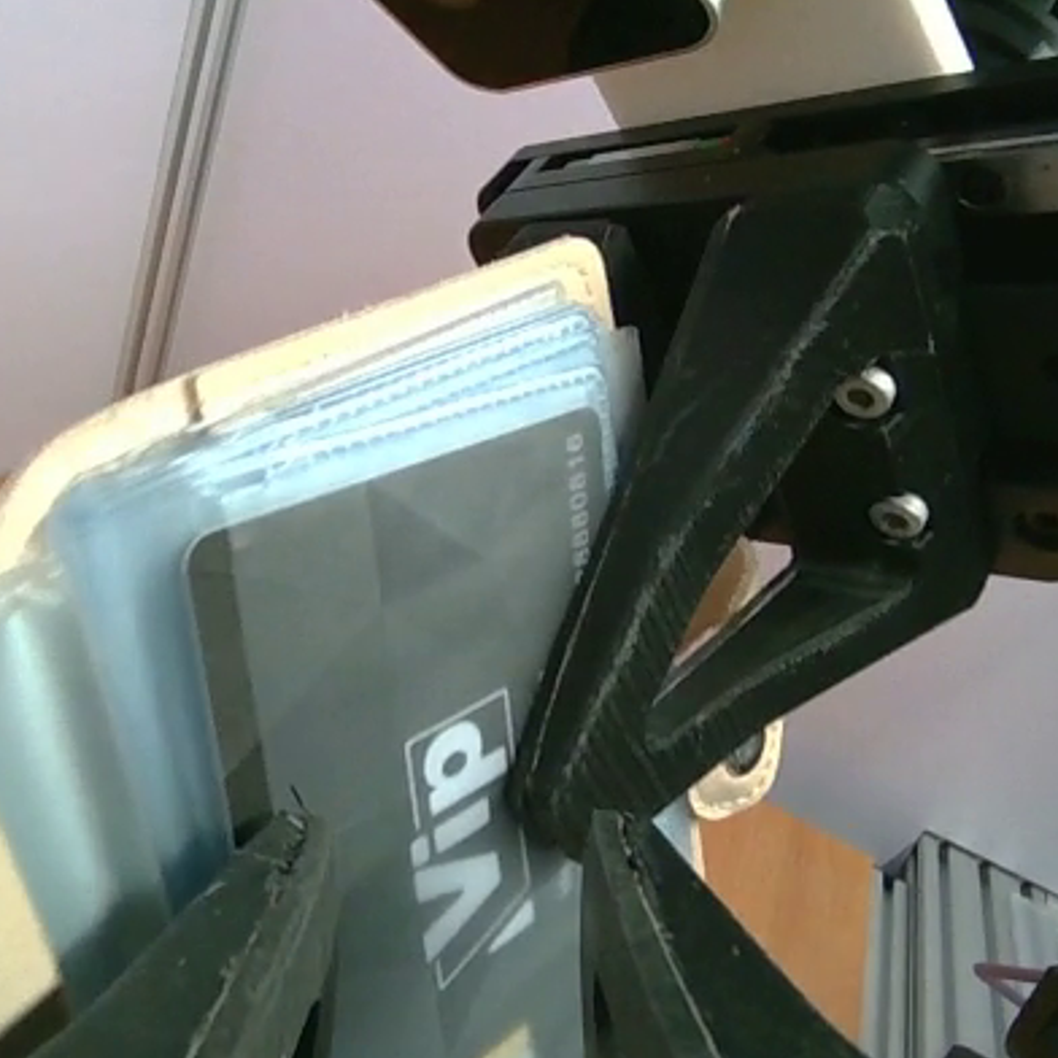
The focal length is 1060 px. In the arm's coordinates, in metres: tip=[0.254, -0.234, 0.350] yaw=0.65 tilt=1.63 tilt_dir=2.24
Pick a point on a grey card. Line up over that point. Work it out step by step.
Grey card: at (379, 619)
Where the gripper would land: (404, 1007)
Offset right in the picture ≈ -0.012 m
Offset up in the picture ≈ 0.010 m
Picture right, in the arm's axes = (cos(yaw), sin(yaw)) = (cos(0.65), sin(0.65)) = (0.796, 0.605)
Picture up, in the arm's axes = (-sin(yaw), cos(yaw)) = (-0.605, 0.796)
Move = offset right · picture right + offset up · picture up = -0.012 · (0.796, 0.605) + 0.010 · (-0.605, 0.796) = (-0.016, 0.001) m
Target = tip + move = (0.254, -0.234) + (-0.016, 0.001) = (0.238, -0.233) m
Distance to move = √((-0.016)² + 0.001²) = 0.016 m
Lined up to begin with (within 0.02 m)? 0.016 < 0.02, so yes
